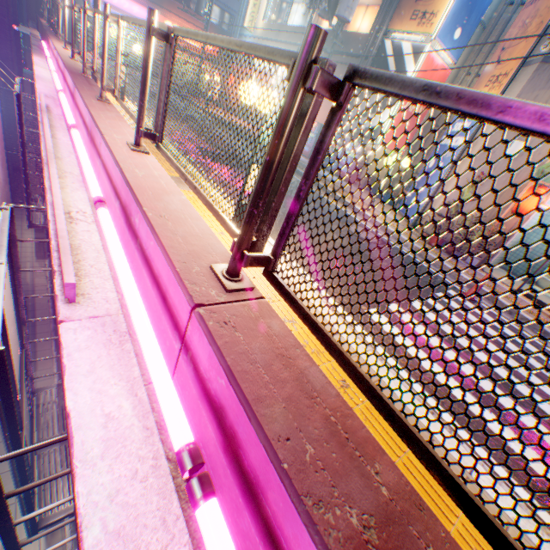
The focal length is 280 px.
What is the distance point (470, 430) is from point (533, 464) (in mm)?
3535

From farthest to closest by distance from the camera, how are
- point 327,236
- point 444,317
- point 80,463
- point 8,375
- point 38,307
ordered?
point 38,307 > point 327,236 > point 444,317 > point 8,375 > point 80,463

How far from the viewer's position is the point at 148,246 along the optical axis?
2002mm

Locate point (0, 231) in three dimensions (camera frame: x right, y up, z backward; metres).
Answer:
(-3.33, 0.53, -3.33)

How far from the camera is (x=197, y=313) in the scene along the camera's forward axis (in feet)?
4.69

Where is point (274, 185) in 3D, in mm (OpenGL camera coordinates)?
(-3, 539, -1651)

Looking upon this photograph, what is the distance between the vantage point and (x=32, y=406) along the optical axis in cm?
528

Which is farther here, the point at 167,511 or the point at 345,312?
the point at 345,312

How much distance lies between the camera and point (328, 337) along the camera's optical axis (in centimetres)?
139

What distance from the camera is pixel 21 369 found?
4227 millimetres

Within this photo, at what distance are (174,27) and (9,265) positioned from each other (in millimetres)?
3538

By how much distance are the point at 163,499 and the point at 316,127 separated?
18601mm

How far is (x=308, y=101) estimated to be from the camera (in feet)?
4.65

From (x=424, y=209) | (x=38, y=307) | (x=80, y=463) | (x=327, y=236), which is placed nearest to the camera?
(x=80, y=463)

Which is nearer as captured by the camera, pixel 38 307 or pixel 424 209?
pixel 38 307

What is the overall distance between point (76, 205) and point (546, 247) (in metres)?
4.02

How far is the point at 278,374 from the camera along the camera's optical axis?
50.6 inches

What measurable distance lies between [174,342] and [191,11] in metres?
40.0

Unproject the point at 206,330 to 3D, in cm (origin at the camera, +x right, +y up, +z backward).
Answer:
(-34, -27, -136)

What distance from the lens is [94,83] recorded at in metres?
5.86

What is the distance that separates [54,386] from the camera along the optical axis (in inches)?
239

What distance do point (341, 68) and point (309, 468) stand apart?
20.5m

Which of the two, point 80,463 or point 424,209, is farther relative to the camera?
point 424,209
